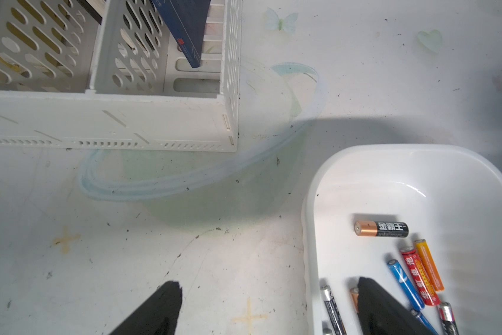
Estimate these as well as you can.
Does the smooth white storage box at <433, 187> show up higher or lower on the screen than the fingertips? higher
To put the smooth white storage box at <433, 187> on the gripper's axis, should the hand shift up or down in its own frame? down
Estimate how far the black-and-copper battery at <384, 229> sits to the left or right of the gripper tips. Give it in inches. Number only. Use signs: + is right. 4
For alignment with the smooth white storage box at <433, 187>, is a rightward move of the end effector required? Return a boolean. true
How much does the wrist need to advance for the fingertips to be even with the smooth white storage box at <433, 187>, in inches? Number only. 5
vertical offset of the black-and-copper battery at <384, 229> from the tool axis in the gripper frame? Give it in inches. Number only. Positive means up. -2
